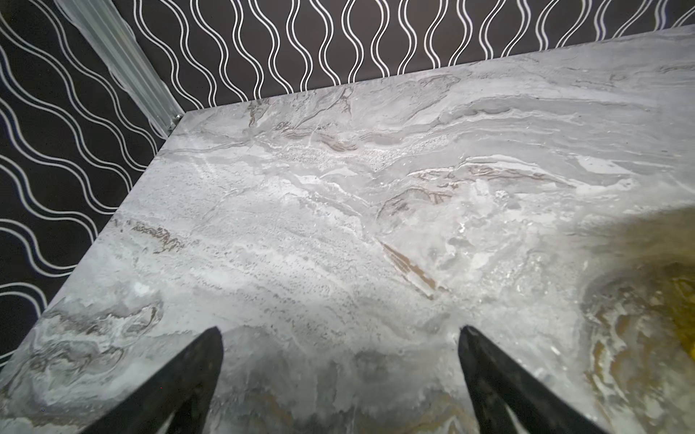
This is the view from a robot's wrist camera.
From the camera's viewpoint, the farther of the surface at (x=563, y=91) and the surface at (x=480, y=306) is the surface at (x=563, y=91).
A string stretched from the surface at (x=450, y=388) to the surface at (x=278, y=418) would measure 0.092 metres.
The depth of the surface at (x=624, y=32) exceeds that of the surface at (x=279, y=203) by 0.138 metres.
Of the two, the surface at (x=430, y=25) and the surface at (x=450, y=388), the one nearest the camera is the surface at (x=450, y=388).
